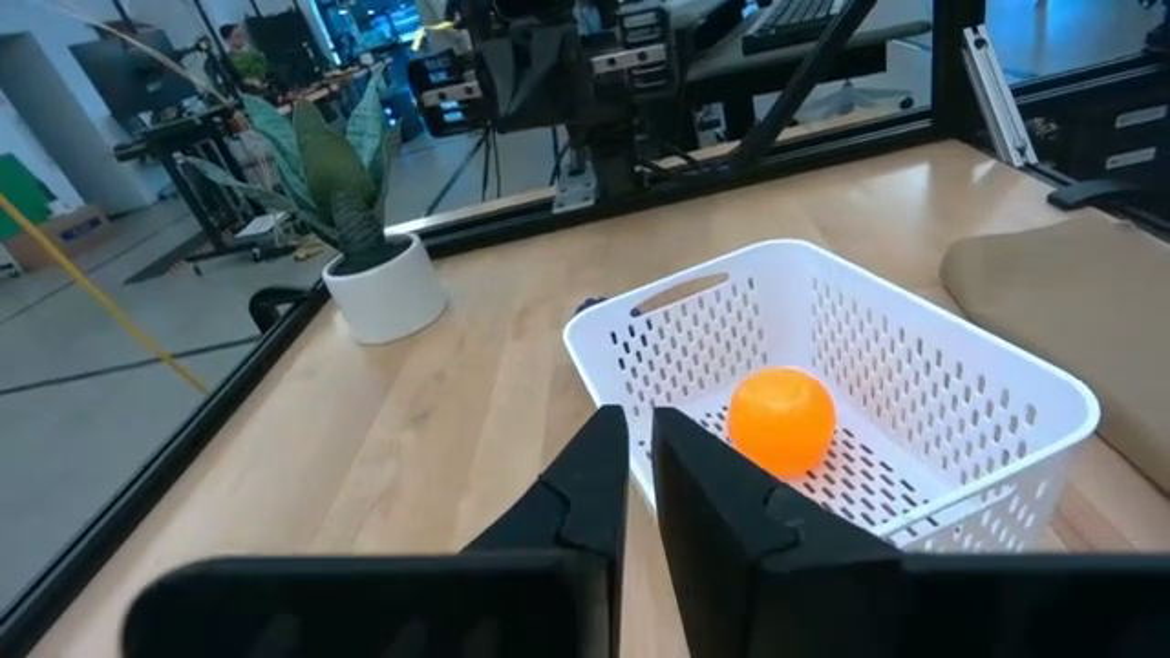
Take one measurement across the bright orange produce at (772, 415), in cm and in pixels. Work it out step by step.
Physical span ≈ 5.0 cm
Opposite edges: (734, 396), (829, 444)
Apparent span = √((829 − 734)² + (444 − 396)²) = 106 px
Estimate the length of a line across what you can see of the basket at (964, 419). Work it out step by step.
Physical span ≈ 22.2 cm
Opposite edges: (569, 350), (1089, 432)
Apparent span = √((1089 − 569)² + (432 − 350)²) = 526 px
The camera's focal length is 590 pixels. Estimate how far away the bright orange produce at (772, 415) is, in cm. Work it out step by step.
Depth = focal length × physical span ÷ apparent span = 590 × 5.0 ÷ 106 = 27.8 cm
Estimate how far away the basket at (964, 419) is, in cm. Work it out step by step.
Depth = focal length × physical span ÷ apparent span = 590 × 22.2 ÷ 526 = 24.9 cm
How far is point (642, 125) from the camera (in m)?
0.67
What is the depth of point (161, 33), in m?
3.68
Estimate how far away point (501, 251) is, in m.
0.68
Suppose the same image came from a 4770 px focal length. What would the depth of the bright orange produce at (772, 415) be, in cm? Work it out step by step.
Depth = focal length × physical span ÷ apparent span = 4770 × 5.0 ÷ 106 = 225.0 cm
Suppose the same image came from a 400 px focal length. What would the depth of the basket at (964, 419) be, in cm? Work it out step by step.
Depth = focal length × physical span ÷ apparent span = 400 × 22.2 ÷ 526 = 16.9 cm
